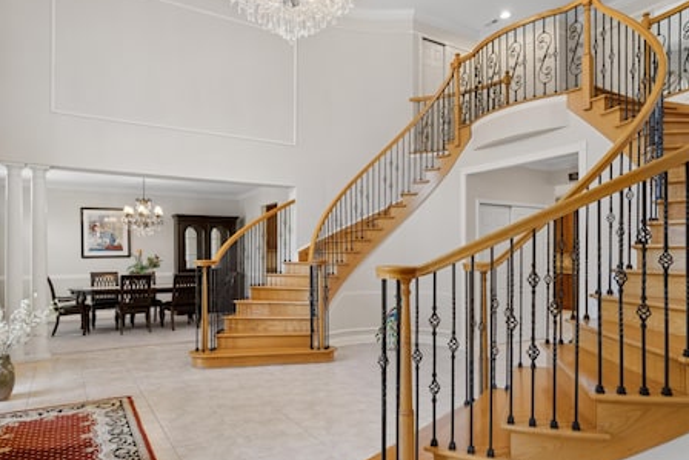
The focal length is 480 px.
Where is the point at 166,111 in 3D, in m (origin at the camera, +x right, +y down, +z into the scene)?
(-2.29, -1.52, 6.35)

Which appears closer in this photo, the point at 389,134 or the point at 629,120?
the point at 629,120

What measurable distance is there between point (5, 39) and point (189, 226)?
582 centimetres

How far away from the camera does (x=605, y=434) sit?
1.97 m

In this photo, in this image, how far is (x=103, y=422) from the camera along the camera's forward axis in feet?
11.7

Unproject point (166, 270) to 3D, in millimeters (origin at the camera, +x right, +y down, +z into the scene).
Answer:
(-3969, 914, 10792)

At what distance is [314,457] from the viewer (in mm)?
2881

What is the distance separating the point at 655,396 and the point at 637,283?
121 centimetres

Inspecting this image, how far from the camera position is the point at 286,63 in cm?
723

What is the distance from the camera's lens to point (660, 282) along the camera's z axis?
2.81m

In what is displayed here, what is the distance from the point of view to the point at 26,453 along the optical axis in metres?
3.00

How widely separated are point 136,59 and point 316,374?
449cm

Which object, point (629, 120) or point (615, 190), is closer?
point (615, 190)

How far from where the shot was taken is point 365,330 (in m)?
6.88

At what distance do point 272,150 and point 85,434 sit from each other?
15.2 feet

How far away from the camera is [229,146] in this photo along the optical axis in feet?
22.1

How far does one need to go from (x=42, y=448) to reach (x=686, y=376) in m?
3.67

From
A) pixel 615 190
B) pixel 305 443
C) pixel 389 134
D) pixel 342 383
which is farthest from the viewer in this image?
pixel 389 134

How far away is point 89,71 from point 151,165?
126 cm

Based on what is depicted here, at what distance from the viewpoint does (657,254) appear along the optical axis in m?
3.03

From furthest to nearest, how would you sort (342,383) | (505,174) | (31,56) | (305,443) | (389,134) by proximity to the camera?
(389,134) → (505,174) → (31,56) → (342,383) → (305,443)

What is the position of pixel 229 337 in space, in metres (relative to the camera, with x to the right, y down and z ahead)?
(-1.33, 1.26, 5.52)

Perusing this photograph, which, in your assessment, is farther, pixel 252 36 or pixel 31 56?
pixel 252 36
